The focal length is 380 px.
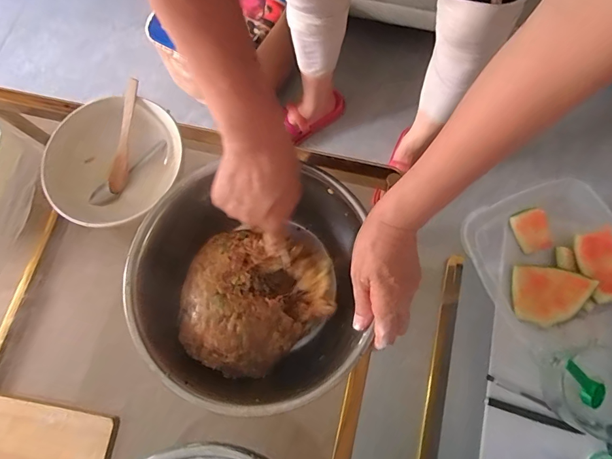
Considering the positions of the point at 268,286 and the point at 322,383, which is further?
the point at 268,286

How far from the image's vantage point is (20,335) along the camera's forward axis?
2.974 feet

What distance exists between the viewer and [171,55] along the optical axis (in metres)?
0.850

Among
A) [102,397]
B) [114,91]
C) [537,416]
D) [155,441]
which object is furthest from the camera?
[114,91]

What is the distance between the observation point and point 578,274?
0.527m

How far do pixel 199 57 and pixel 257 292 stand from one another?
0.876ft

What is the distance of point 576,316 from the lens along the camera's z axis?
52.3 centimetres

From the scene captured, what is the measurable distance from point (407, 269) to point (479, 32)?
0.399 m

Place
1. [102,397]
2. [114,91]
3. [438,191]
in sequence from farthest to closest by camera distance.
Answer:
[114,91], [102,397], [438,191]

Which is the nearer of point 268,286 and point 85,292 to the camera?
point 268,286

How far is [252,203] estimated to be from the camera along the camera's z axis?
351mm

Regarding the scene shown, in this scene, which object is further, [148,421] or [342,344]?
[148,421]

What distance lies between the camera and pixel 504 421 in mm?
500

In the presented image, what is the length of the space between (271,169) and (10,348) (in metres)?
0.939

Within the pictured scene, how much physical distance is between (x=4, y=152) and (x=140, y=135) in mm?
175

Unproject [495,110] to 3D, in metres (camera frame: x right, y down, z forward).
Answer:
(0.141, -0.089, 0.281)

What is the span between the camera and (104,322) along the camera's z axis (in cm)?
101.8

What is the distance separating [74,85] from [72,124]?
2.579ft

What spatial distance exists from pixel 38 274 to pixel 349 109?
0.906 metres

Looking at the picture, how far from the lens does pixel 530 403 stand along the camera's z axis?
514 millimetres

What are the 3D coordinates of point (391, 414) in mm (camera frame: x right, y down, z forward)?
(216, 467, 958)

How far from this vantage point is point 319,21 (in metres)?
0.653

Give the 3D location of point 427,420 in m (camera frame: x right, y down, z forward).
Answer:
(0.259, 0.405, 0.805)
